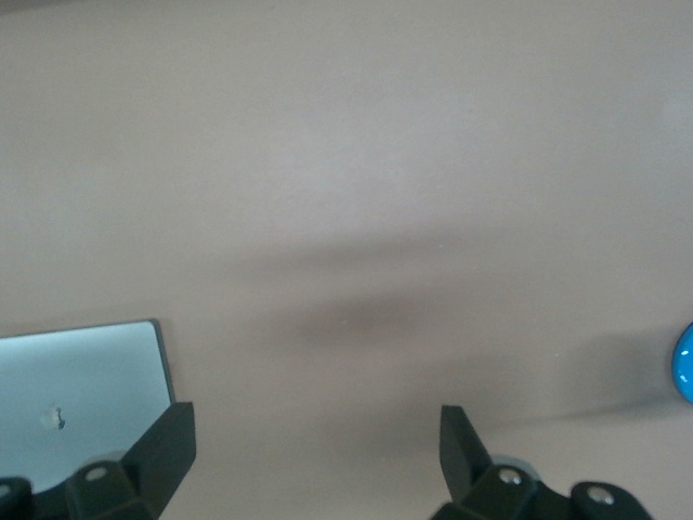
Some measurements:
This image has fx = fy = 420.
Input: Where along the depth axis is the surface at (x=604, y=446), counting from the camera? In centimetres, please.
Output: 53.8
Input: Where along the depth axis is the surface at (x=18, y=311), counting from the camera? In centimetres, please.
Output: 51.2
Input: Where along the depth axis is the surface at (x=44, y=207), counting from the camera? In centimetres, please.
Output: 49.3
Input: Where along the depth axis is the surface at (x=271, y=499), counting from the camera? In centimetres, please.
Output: 54.7
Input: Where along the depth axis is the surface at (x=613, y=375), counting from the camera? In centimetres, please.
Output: 52.4
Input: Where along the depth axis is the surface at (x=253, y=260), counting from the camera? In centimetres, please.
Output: 50.2
